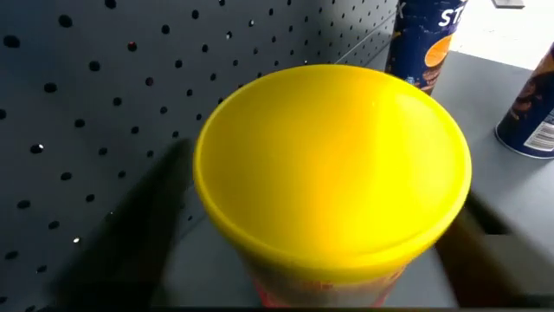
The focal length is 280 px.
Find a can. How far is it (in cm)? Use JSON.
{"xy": [428, 17], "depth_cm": 28.5}
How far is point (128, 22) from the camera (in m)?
0.181
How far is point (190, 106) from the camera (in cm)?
24.7
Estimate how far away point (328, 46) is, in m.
0.380
